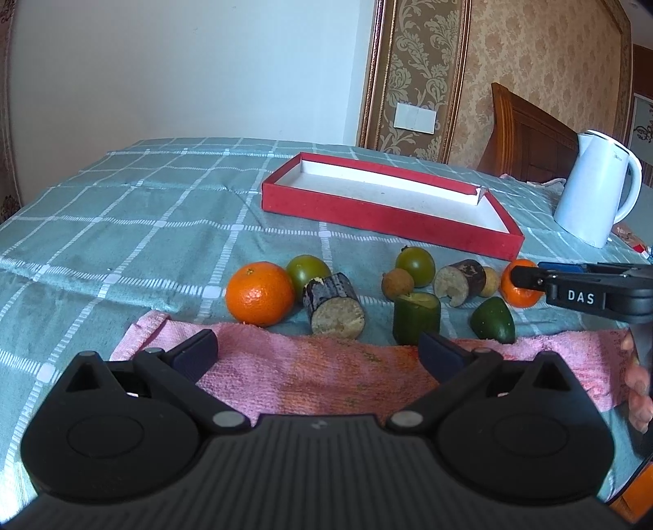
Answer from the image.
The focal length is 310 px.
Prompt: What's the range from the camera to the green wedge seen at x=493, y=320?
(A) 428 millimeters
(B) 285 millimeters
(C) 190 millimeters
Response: (C)

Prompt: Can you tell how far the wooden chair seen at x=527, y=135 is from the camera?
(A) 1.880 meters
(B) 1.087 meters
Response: (B)

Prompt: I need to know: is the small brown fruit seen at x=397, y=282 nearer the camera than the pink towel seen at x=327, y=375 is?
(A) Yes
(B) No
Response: (B)

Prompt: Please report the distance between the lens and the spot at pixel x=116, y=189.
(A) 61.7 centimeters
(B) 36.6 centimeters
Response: (B)

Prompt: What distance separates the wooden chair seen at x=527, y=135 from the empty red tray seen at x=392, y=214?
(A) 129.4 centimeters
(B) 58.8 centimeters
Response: (A)

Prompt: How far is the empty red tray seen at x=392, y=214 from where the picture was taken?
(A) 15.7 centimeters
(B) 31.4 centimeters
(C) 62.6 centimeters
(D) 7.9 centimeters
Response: (B)

